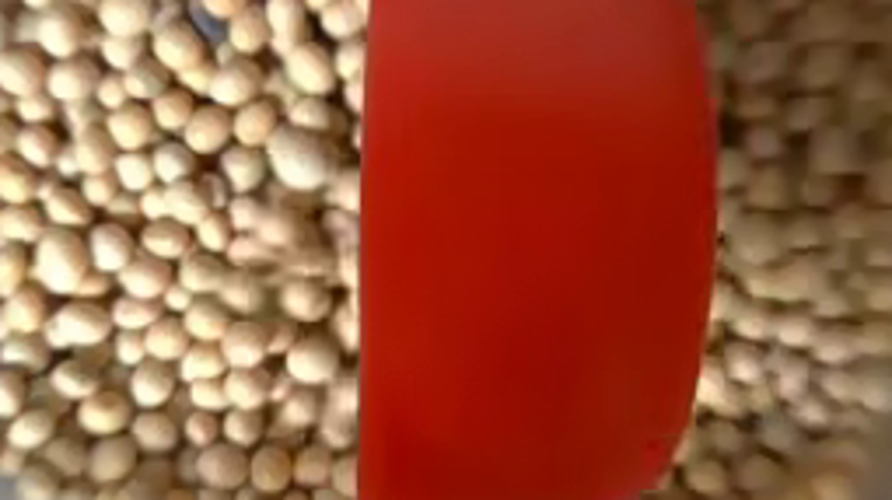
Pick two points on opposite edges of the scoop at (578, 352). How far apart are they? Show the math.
Physical size: about 2.9 cm
Edge pixels: (360, 346), (696, 356)
Size in the image = sqrt((696 - 360)^2 + (356 - 346)^2) = 336 px
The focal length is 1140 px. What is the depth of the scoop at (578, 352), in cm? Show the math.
Distance = focal length * physical size / size in the image = 1140 * 2.9 / 336 = 9.8 cm
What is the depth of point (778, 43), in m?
0.144
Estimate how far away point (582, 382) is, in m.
0.094
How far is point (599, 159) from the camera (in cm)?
9.4
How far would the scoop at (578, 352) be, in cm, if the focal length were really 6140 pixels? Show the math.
Distance = focal length * physical size / size in the image = 6140 * 2.9 / 336 = 53.0 cm
